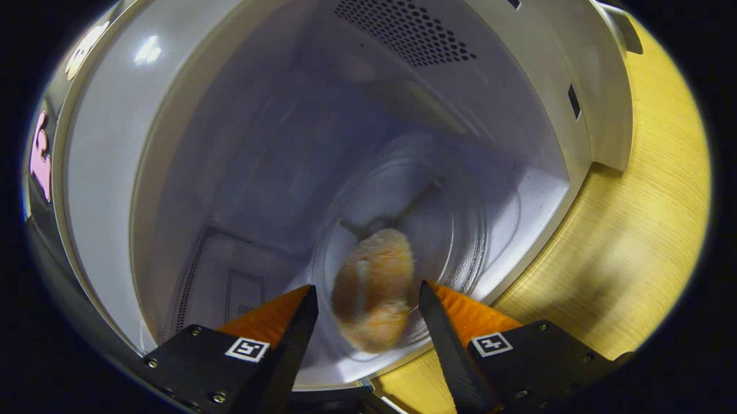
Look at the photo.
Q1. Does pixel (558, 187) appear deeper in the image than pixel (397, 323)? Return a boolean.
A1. False

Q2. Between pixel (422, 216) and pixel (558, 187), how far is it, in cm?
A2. 11.9 centimeters.

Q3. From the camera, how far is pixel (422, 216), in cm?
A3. 20.1 centimeters.

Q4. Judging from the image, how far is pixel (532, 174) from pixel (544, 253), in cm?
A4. 6.8 centimeters.

